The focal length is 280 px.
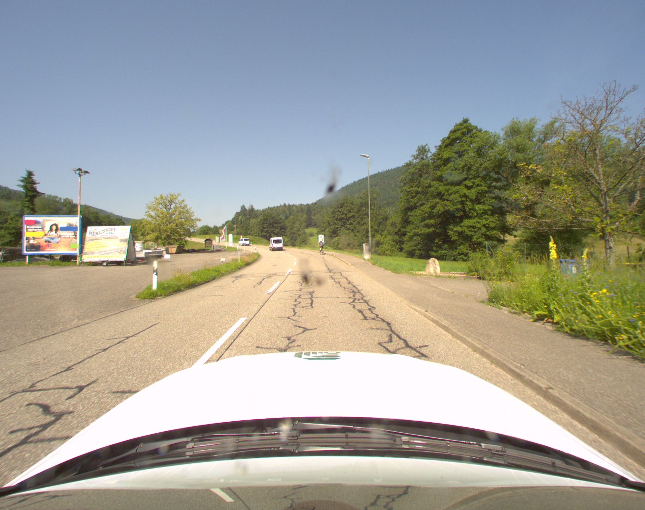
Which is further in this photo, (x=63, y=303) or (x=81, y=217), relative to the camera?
(x=81, y=217)

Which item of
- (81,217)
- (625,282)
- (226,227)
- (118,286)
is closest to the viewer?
(625,282)

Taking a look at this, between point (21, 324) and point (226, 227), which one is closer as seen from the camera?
point (21, 324)

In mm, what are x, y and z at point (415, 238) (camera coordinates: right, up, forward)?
(16192, 2964, 49911)

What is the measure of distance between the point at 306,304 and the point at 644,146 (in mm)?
16312

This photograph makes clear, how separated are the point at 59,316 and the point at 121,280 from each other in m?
6.24

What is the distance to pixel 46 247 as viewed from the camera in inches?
786

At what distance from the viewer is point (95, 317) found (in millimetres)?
6611

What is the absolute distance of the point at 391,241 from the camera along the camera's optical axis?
205 feet

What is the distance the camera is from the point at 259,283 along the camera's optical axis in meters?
11.8

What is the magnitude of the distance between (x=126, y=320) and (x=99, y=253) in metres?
17.7

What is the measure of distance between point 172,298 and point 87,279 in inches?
276

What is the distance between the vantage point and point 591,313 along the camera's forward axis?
14.2 feet

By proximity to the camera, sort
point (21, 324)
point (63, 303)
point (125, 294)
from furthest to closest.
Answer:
point (125, 294)
point (63, 303)
point (21, 324)

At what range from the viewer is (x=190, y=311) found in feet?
22.5

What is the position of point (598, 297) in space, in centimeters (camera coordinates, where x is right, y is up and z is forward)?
(403, -60, 431)

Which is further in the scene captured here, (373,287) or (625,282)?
(373,287)

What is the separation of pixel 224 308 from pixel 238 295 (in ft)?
6.19

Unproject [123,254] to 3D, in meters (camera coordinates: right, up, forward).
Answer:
(-14.23, 0.02, 19.82)

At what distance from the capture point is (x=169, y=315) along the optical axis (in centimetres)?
653

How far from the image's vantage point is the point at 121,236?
20.1 meters

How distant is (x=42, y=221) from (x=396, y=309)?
26.1 meters

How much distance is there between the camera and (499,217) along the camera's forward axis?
1573 inches
